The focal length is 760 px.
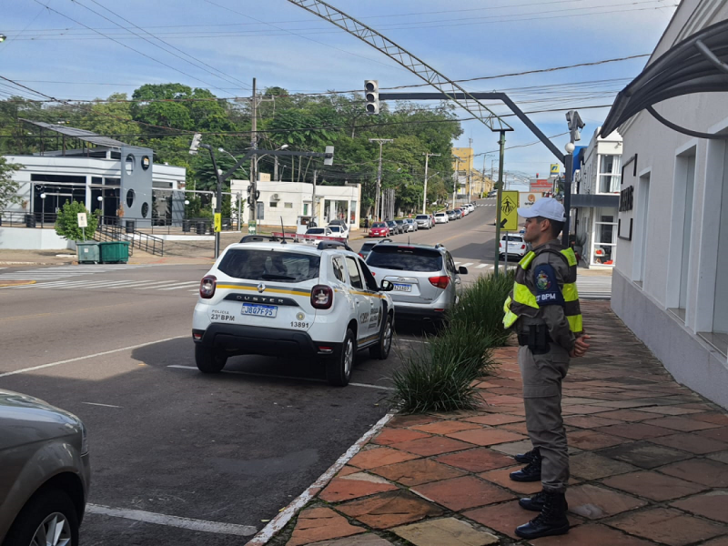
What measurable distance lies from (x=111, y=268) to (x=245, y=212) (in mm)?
42386

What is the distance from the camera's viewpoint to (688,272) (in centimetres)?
1016

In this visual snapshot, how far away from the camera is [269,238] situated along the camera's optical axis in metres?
10.8

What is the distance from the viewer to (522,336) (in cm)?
454

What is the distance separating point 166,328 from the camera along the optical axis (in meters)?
13.9

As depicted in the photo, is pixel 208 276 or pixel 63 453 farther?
pixel 208 276

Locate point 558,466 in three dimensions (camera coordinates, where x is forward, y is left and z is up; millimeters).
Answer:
(4406, -1134, -1128)

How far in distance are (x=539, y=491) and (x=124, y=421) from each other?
4149 mm

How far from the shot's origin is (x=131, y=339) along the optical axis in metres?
12.4

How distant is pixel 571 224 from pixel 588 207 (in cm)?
1790

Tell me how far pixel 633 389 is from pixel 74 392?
6.51 meters

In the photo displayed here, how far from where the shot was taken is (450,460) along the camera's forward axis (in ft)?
19.5

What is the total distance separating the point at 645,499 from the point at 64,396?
5.95 m

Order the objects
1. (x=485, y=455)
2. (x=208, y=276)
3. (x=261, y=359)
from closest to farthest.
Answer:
(x=485, y=455)
(x=208, y=276)
(x=261, y=359)

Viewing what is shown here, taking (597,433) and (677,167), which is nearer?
(597,433)

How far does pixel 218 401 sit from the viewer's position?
8.32m

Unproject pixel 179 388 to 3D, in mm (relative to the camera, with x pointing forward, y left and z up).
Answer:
(8906, 2173, -1358)

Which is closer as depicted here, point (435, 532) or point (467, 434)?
point (435, 532)

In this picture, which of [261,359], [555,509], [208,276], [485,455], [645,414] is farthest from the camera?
[261,359]

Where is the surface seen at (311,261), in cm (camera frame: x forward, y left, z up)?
(930, 64, 14)

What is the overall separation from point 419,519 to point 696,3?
819cm

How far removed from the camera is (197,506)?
5164 mm

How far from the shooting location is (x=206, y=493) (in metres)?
5.43
